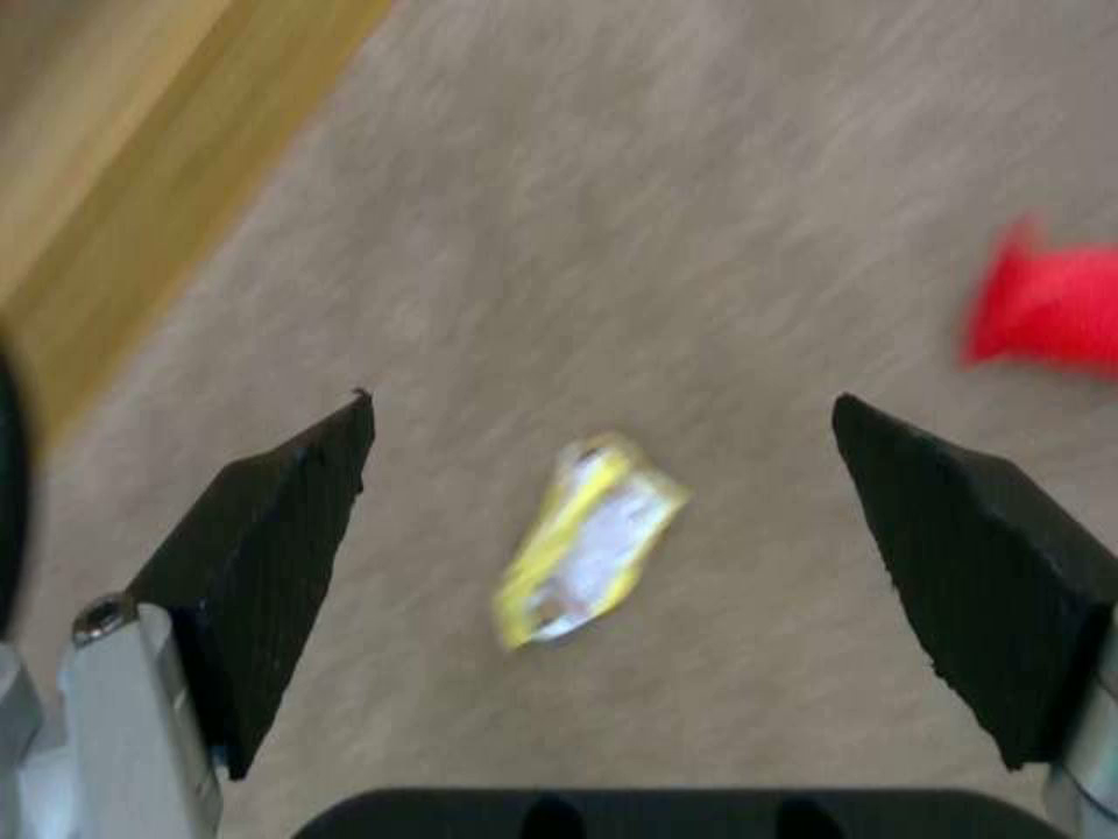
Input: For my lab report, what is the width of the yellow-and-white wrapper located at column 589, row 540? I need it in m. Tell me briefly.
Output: It's about 0.063 metres across.
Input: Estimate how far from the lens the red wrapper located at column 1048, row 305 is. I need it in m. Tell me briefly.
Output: 0.263 metres from the camera.
